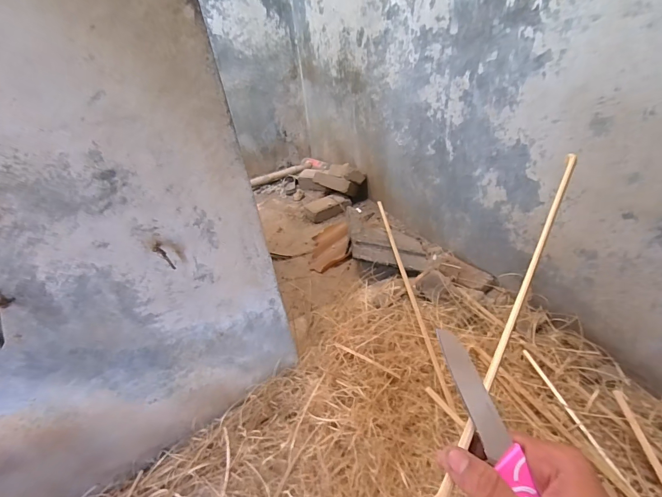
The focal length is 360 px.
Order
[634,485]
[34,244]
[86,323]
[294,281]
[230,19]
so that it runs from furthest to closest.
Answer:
[230,19]
[294,281]
[634,485]
[86,323]
[34,244]

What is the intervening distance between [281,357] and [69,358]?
442 millimetres

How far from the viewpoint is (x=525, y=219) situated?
1.012 m

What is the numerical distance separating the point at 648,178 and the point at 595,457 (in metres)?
0.571

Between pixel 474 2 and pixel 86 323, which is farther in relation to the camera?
pixel 474 2

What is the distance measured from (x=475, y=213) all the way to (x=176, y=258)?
933mm

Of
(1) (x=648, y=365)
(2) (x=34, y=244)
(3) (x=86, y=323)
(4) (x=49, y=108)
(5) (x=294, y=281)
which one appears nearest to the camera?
(4) (x=49, y=108)

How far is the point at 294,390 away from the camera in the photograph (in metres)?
0.932

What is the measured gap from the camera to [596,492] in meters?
0.216

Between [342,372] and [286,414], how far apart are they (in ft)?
0.568

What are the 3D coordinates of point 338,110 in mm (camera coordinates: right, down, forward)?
(35, -656, 1720)

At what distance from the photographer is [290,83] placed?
6.288 feet

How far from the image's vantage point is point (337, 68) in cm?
159.7

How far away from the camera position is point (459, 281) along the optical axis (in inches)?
47.11

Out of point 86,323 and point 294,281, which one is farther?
point 294,281

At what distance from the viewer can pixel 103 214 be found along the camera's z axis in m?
0.568

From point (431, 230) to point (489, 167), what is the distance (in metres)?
0.377

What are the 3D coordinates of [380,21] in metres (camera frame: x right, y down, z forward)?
(0.171, -0.786, 1.251)

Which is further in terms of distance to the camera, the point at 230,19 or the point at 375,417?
the point at 230,19

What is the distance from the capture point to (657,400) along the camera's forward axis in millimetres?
807

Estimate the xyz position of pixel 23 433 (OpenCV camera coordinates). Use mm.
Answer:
(-589, 355, 692)

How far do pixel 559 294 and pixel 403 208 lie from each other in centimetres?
69.6

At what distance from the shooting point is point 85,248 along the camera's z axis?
0.577m
